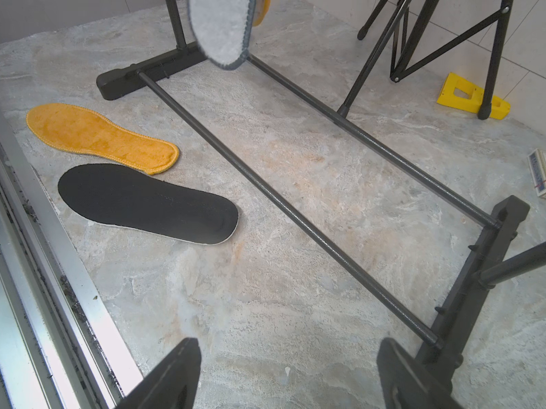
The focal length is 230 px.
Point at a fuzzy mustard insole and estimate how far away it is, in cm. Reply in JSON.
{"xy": [72, 128], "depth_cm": 34.1}
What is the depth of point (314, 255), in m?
0.285
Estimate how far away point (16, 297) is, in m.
0.234
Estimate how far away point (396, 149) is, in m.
0.387
